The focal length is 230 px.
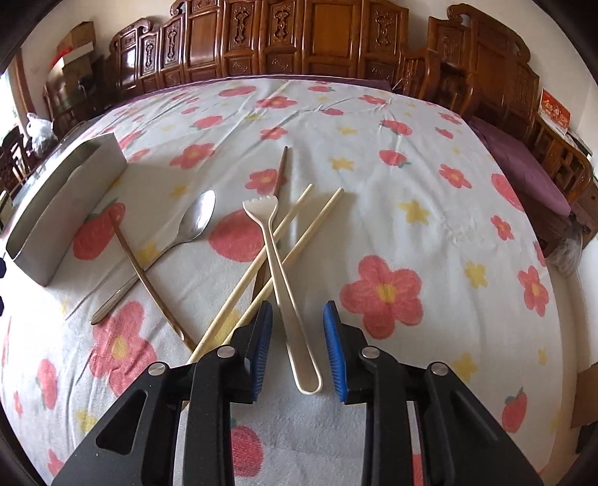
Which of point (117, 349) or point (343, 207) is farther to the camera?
point (343, 207)

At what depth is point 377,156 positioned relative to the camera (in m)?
0.22

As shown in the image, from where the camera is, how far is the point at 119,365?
10.4 cm

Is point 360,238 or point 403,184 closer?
point 360,238

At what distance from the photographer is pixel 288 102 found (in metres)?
0.32

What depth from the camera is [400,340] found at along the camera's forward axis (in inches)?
4.65

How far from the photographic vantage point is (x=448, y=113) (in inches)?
14.03

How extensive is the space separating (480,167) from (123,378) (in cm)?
44.2

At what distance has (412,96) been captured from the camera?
21.18 inches

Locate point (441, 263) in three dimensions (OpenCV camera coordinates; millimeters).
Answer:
(107, 8, 147)

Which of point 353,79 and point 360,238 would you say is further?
point 353,79

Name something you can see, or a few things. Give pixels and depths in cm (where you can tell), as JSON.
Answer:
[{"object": "white fork", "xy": [278, 261], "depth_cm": 14.1}, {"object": "metal tray", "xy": [63, 209]}, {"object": "pale chopsticks", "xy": [306, 239], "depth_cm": 15.9}, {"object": "dark chopstick", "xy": [149, 288], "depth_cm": 13.7}, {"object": "metal spoon", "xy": [175, 243], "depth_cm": 15.9}]

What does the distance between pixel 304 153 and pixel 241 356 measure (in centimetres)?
20.3

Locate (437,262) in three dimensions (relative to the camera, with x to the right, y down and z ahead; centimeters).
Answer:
(10.3, 0.7, 14.8)

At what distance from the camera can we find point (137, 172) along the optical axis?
22.3 centimetres

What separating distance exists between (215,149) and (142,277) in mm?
166

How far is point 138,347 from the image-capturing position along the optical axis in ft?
0.37

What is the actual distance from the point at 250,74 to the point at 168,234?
1181mm
